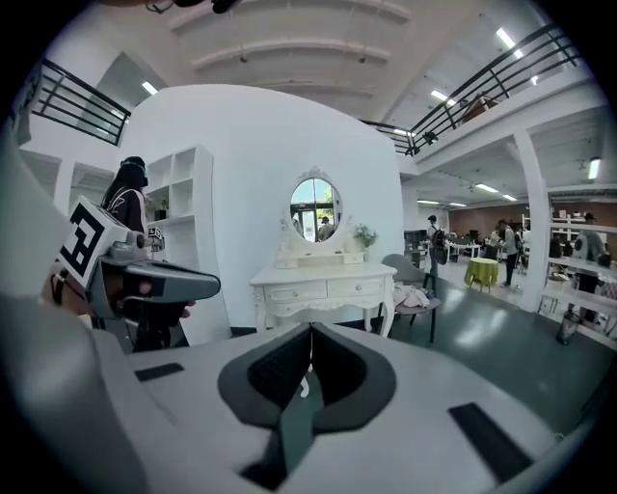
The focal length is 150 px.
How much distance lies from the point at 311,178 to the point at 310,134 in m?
0.47

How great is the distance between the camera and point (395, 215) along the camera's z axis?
4.221 ft

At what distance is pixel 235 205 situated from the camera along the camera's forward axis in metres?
1.25

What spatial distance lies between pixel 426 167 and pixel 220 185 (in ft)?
11.94

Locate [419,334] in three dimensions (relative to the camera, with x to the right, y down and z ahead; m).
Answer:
(1.078, 0.819, 1.097)

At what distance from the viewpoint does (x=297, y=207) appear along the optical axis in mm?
1254

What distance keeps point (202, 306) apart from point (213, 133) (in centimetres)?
174.9

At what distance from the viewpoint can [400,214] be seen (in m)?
1.29

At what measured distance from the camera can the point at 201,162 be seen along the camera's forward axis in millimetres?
992

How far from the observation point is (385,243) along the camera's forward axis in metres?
1.30

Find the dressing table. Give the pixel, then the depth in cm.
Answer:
(323, 285), 90.8 cm

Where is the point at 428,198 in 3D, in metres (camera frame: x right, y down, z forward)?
(3.550, -1.529, 3.482)

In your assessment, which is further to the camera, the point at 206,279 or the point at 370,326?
the point at 370,326

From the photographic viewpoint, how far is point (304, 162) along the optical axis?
1.21m

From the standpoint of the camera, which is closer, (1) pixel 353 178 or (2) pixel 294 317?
(1) pixel 353 178

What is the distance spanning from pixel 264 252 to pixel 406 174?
334.4 centimetres

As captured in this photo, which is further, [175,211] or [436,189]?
[436,189]

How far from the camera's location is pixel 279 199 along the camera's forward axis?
1.24 m
